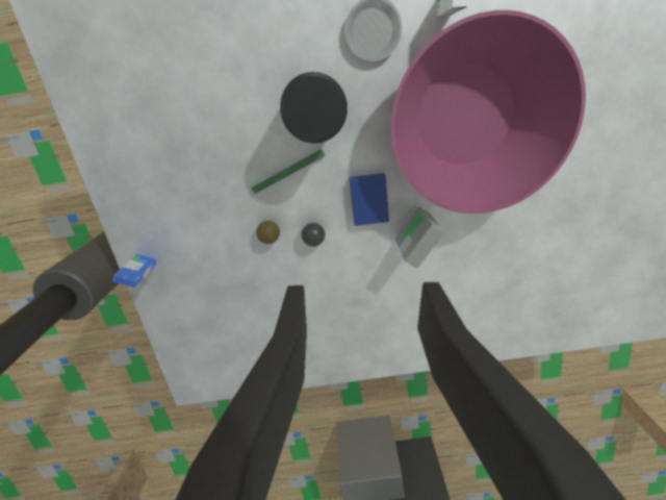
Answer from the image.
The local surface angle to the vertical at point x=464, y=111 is 90 degrees.
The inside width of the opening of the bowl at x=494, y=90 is 8.6 in.
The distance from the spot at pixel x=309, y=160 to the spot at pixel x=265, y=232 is 4.6 in.
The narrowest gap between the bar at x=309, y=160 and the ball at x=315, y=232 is 2.9 in.
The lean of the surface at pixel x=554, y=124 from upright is 28 degrees.
